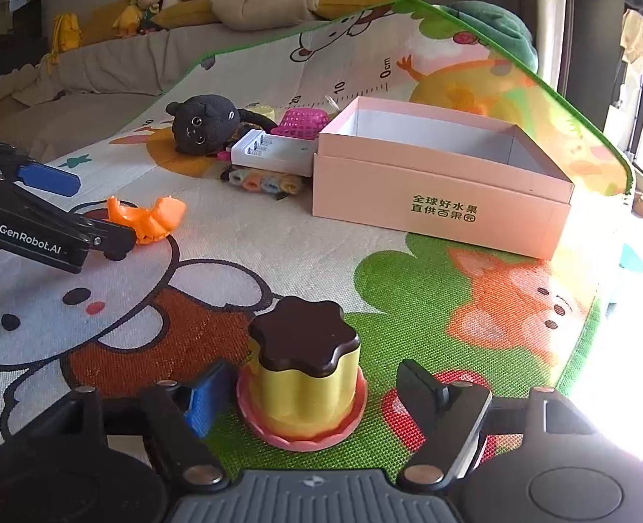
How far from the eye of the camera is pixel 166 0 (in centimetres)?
129.7

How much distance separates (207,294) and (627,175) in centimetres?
48.7

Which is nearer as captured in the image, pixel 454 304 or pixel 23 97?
pixel 454 304

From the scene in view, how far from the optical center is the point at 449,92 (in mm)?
511

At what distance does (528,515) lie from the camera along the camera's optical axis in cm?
4.1

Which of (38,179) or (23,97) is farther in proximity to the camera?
(23,97)

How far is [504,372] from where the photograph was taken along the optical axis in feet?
0.56

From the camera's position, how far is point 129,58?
54.11 inches

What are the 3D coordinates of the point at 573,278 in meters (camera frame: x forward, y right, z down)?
(0.245, 0.197, 0.011)

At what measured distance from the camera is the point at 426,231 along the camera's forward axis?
10.84 inches

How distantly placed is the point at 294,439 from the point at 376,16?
0.80m

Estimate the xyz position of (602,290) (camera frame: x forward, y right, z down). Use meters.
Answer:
(0.231, 0.219, 0.020)

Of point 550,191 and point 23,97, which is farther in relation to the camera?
point 23,97

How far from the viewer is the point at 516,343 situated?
18.9 centimetres

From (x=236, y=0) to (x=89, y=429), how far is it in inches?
55.44

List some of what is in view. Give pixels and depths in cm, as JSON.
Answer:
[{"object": "pink box", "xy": [439, 179], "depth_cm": 25.1}, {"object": "yellow pudding toy", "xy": [304, 374], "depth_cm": 10.4}, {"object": "black plush", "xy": [204, 123], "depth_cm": 37.2}]

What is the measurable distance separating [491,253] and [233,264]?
0.19m

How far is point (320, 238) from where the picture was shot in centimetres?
26.7
